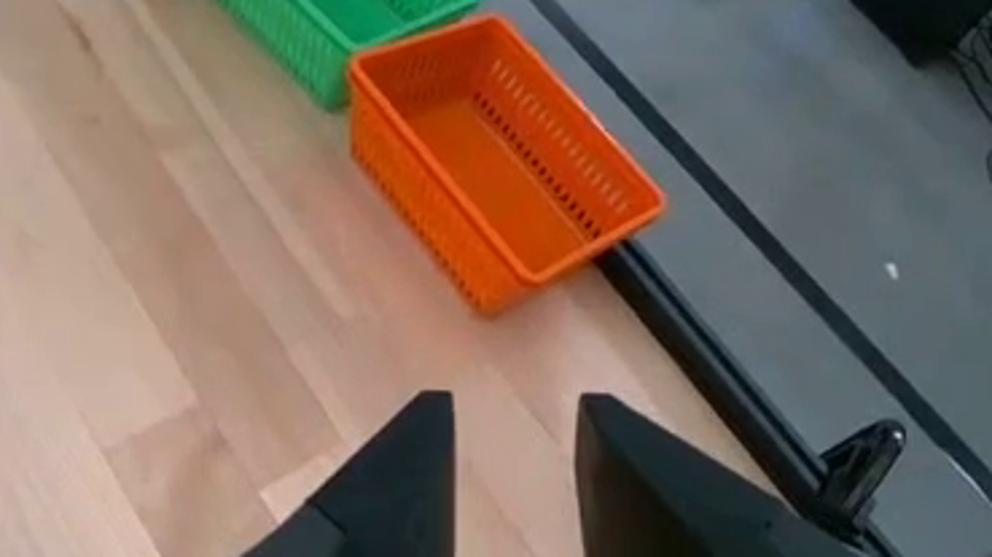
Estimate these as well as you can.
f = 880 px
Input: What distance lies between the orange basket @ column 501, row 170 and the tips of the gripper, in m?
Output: around 0.422 metres
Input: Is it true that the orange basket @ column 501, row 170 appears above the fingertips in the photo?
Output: yes
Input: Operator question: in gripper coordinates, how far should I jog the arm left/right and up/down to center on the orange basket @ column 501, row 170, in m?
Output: 0.030 metres to the right, 0.059 metres down
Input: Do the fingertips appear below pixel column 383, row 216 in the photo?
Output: yes
